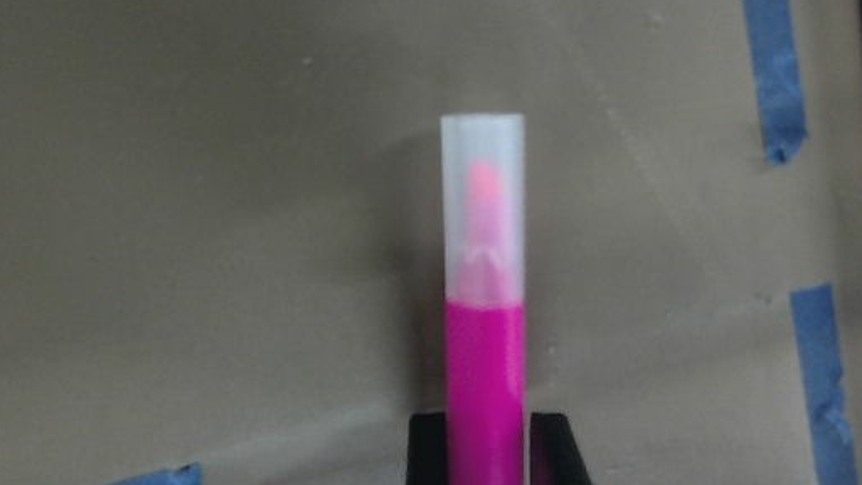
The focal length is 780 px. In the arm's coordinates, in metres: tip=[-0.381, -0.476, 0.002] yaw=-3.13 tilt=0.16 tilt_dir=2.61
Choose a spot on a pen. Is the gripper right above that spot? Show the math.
Pen: pixel (484, 366)
Going straight down, the gripper lands at: (487, 460)
Gap right in the image ≈ -0.003 m
Gap up in the image ≈ 0.024 m
Image right, in the arm's axes = (cos(yaw), sin(yaw)) = (cos(-3.13), sin(-3.13)) = (-1.000, -0.012)
Image up, in the arm's axes = (-sin(yaw), cos(yaw)) = (0.012, -1.000)
Move = gap right × image right + gap up × image up = -0.003 × (-1.000, -0.012) + 0.024 × (0.012, -1.000) = (0.003, -0.024) m
New position = tip + move = (-0.381, -0.476) + (0.003, -0.024) = (-0.378, -0.500) m
Distance to move = √(0.003² + (-0.024)²) = 0.024 m
Lined up (within 0.02 m)? 0.024 ≥ 0.02, so no
